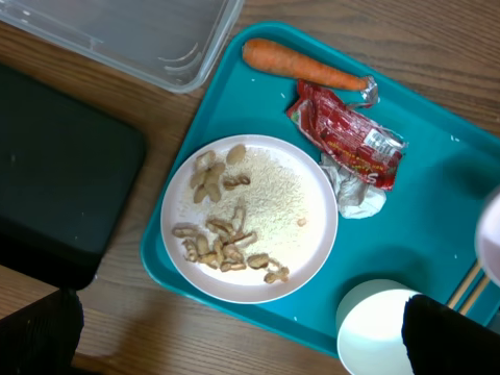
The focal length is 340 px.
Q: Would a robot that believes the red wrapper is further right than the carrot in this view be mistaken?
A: no
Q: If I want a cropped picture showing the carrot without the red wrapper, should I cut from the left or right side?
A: right
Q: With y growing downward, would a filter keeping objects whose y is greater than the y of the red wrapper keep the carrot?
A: no
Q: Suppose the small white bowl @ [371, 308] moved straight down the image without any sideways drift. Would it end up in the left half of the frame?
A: no
